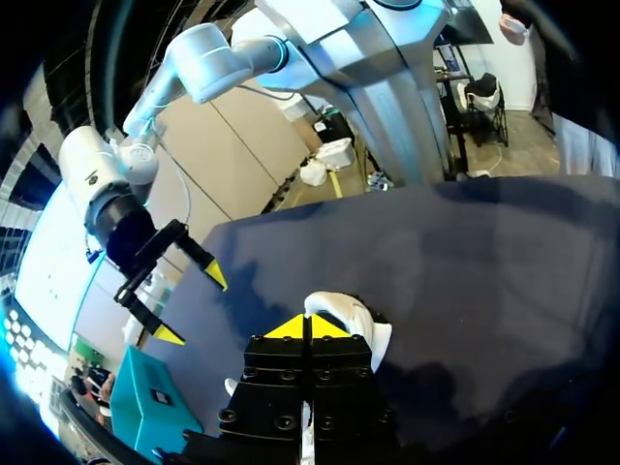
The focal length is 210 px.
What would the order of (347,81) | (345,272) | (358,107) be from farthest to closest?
(358,107) → (347,81) → (345,272)

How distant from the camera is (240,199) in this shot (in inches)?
91.78

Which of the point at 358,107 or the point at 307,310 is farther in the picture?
the point at 358,107

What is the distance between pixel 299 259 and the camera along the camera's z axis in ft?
1.46

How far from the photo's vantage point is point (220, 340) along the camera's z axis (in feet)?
1.33

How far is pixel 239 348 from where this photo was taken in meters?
0.36

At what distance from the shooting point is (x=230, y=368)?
1.096 ft

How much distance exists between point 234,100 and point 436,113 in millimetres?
2490

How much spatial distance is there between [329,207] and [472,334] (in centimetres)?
42.0

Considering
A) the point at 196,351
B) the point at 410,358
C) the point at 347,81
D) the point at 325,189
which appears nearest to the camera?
the point at 410,358

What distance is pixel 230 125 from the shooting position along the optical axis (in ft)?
6.89

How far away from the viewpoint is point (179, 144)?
170.0 centimetres

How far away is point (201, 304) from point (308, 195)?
1982 mm

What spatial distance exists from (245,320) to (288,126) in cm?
295.8

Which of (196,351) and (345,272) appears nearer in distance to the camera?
(345,272)

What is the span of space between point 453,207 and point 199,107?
8.428ft

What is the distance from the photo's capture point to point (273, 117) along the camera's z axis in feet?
8.30

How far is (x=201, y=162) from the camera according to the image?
191.6cm

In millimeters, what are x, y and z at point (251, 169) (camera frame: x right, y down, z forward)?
(-716, -854, 2399)

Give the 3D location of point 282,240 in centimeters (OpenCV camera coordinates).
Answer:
(-6.8, 0.9, 53.1)

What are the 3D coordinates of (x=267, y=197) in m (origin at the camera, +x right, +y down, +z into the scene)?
(-0.535, -0.526, 2.622)

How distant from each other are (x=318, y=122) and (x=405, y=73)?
2183 millimetres

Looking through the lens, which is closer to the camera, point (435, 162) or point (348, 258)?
point (348, 258)
